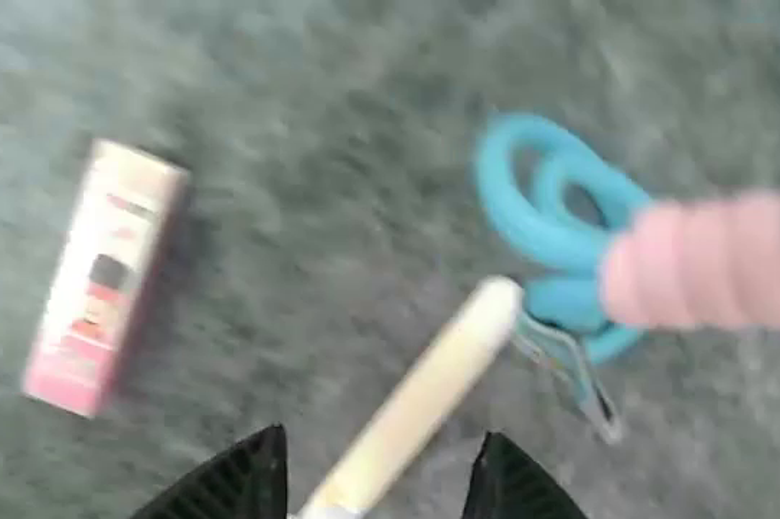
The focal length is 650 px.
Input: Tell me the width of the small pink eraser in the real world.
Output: Around 0.017 m across.
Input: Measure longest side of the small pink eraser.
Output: Somewhere around 0.058 m.
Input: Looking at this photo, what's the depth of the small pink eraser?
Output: Around 0.134 m.
